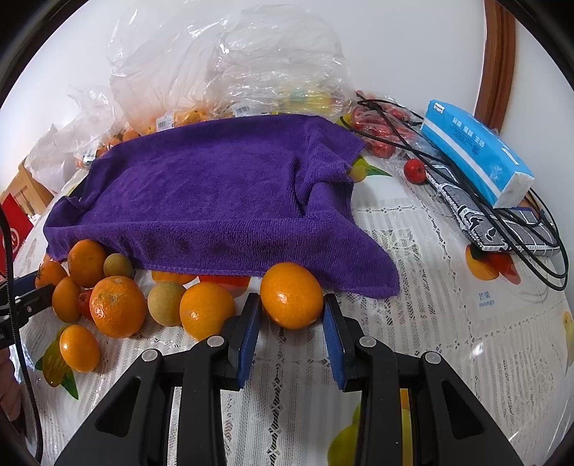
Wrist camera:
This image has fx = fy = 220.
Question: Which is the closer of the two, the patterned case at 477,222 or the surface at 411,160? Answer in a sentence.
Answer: Between the surface at 411,160 and the patterned case at 477,222, the nearer to the camera turns out to be the patterned case at 477,222.

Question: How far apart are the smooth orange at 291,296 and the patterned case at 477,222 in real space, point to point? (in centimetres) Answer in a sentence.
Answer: As the crow flies, the smooth orange at 291,296 to the patterned case at 477,222 is 16.8 cm.

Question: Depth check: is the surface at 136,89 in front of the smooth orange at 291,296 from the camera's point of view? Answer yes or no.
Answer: No.

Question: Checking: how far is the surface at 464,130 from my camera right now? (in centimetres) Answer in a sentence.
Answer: The camera is separated from the surface at 464,130 by 16.9 cm.

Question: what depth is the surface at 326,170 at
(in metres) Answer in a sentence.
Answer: From the lens, the surface at 326,170 is about 0.141 m away.

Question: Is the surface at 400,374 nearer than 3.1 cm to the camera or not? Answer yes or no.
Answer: No.

